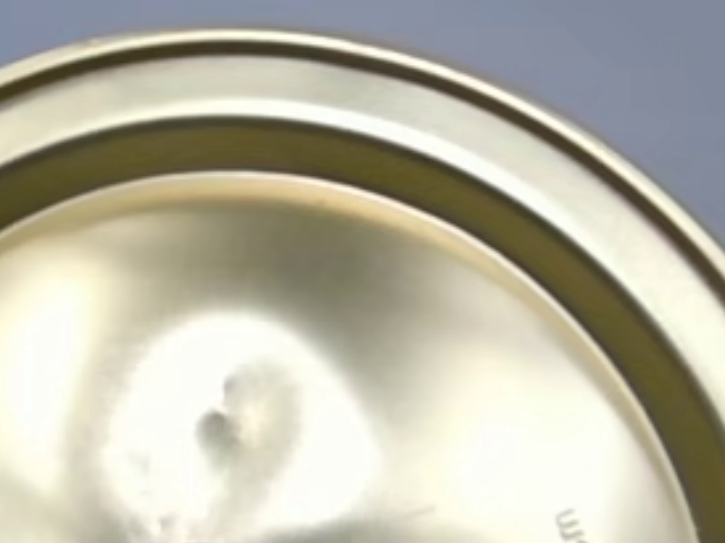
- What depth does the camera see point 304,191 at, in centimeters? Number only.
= 16.4
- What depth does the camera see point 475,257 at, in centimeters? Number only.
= 16.1
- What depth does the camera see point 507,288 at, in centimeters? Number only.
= 16.0
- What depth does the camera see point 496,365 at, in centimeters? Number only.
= 15.7
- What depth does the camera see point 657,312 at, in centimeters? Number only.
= 15.2
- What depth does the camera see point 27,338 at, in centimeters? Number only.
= 15.8
